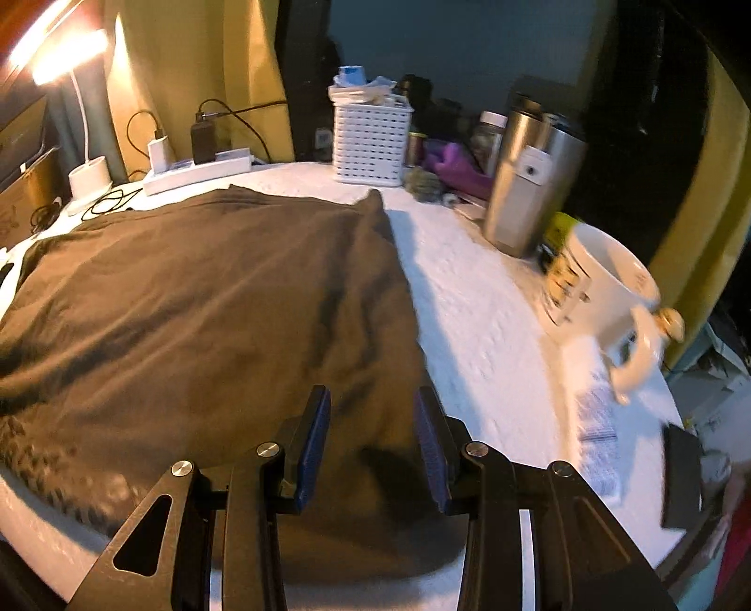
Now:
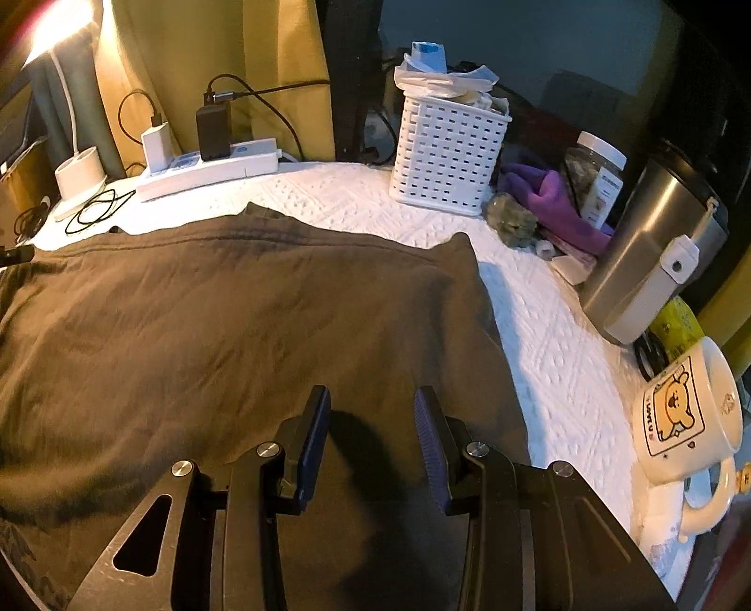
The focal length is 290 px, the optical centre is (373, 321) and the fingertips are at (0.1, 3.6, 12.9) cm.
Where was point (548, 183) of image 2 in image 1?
[448, 151]
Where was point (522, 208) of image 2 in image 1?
[430, 173]
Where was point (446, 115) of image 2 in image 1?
[363, 115]
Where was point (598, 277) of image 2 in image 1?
[489, 207]
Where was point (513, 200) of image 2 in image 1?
[423, 170]
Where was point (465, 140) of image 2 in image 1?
[379, 130]
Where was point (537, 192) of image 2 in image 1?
[442, 161]
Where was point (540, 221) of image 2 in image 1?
[448, 182]
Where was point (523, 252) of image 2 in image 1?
[432, 204]
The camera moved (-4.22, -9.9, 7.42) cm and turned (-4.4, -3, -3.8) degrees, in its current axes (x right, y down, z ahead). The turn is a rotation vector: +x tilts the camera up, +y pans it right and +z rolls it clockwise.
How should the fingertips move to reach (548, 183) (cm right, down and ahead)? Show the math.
Same point in image 1: (448, 151)
Lens distortion: too large to triangulate
Estimated depth: about 21.7 cm
Right of the camera: about 16.8 cm
Down from the camera: about -13.3 cm
Offset = (right, down, depth) - fingertips = (16.8, -13.3, 21.7) - (0.1, 3.6, 12.9) = (16.7, -16.9, 8.8) cm
Between the fingers? no
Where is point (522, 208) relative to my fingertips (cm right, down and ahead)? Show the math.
Same point in image 1: (430, 173)
Lens distortion: too large to triangulate
Estimated depth: about 23.2 cm
Right of the camera: about 14.0 cm
Down from the camera: about -10.7 cm
Offset = (right, down, depth) - fingertips = (14.0, -10.7, 23.2) - (0.1, 3.6, 12.9) = (13.9, -14.3, 10.3) cm
Between the fingers? no
